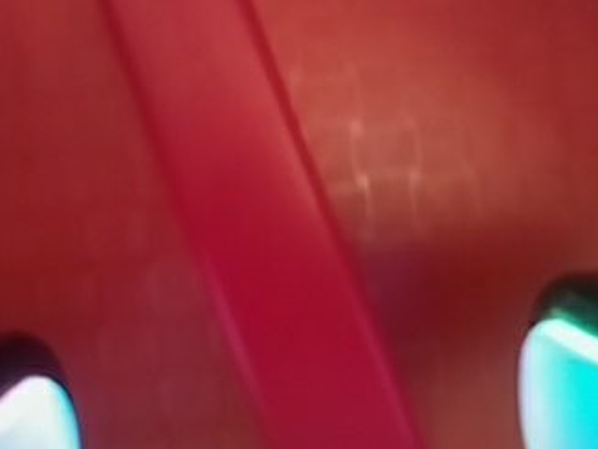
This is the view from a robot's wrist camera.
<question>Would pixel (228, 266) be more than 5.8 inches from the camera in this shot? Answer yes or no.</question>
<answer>no</answer>
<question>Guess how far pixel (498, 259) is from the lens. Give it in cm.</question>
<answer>approximately 9.2 centimetres</answer>
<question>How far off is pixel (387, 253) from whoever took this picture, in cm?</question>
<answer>approximately 9.1 centimetres</answer>
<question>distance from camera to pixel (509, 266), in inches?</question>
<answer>approximately 3.6 inches</answer>
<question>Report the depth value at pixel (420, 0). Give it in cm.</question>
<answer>approximately 8.9 centimetres</answer>
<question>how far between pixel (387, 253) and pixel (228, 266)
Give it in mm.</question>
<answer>approximately 36 millimetres</answer>
